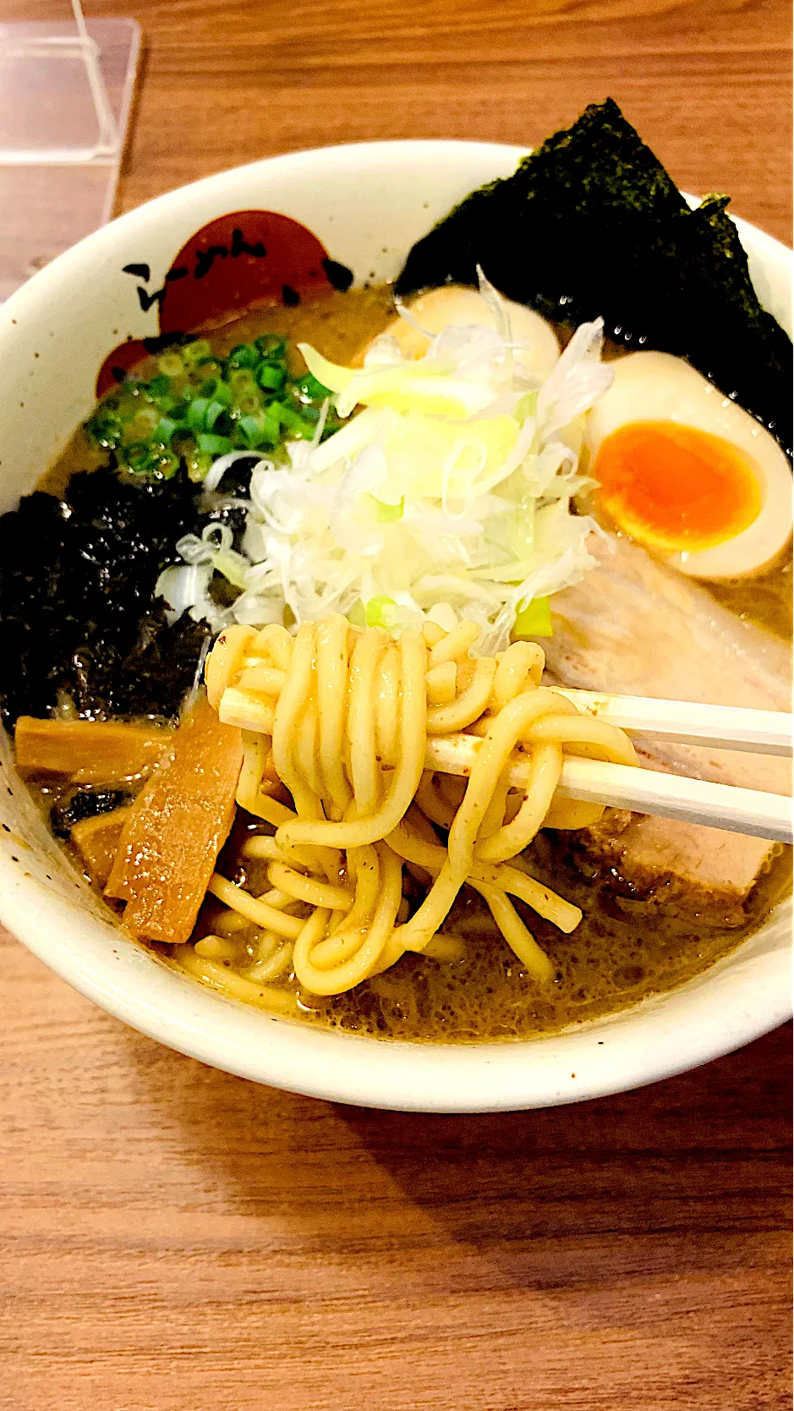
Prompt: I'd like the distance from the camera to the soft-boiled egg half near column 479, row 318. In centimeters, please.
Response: 32.4

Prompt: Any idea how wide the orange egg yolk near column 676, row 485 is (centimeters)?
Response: 3.9

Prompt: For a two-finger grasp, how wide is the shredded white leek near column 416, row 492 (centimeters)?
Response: 10.4

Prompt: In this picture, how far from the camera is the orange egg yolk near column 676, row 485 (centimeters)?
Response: 29.7

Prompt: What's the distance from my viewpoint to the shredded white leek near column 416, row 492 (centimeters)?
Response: 27.1

